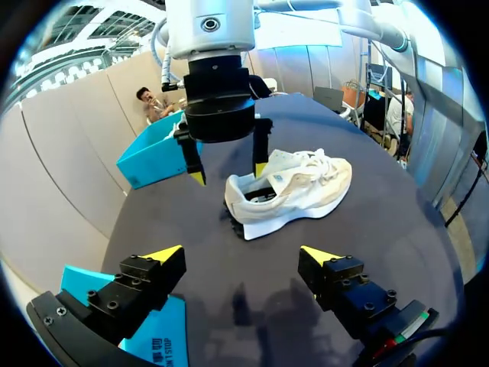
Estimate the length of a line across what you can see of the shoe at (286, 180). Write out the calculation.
True size ≈ 13.2 cm
Edge pixels: (277, 150), (298, 217)
Size in the image = √((298 - 277)² + (217 - 150)²) = 70 px
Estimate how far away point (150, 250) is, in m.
0.332
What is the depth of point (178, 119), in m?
0.734
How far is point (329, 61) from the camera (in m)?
1.387
